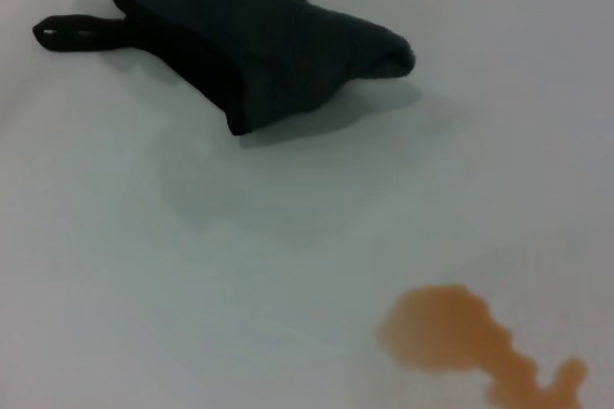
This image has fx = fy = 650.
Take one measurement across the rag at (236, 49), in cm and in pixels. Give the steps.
Real size: about 16.3 cm
Edge pixels: (49, 49), (412, 49)
Size in the image = 412 - 49 = 363 px
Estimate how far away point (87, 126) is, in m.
0.282
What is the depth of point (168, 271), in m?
0.250
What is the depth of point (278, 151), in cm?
27.3
